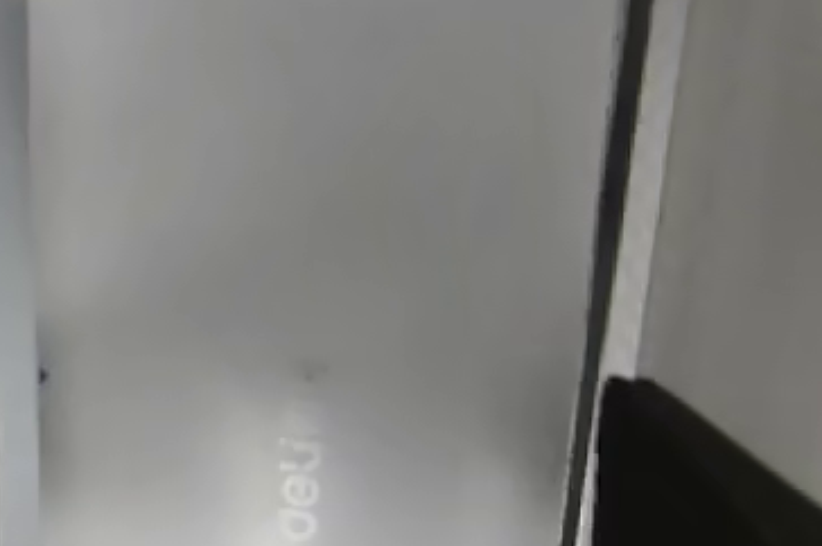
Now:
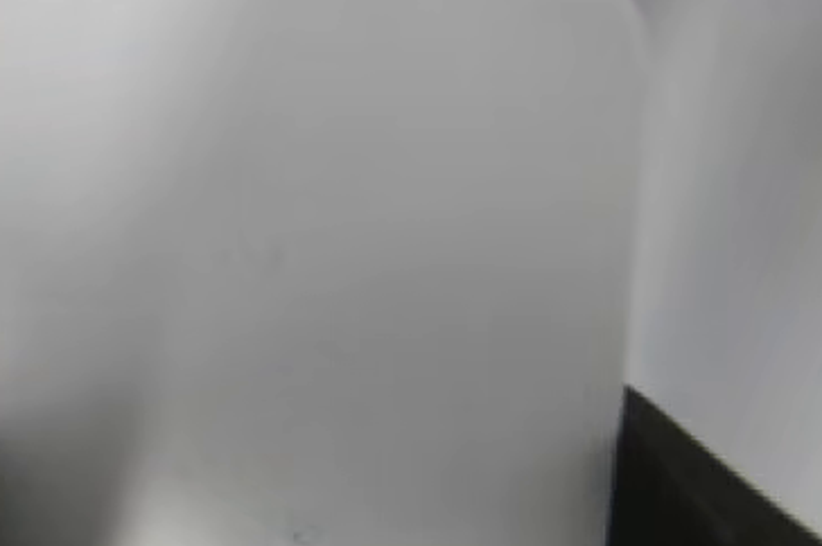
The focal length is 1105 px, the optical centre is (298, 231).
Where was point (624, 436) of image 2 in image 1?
on the gripper
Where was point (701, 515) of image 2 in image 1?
on the gripper
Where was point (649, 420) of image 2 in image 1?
on the gripper
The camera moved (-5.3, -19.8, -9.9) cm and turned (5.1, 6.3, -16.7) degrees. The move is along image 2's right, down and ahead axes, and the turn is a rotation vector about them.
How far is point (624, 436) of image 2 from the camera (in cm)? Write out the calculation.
Match in image 1: it moves with the camera, so can't triangulate
Depth ≈ 10.4 cm
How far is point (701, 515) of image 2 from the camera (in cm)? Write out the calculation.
Match in image 1: it moves with the camera, so can't triangulate
Depth ≈ 8.9 cm
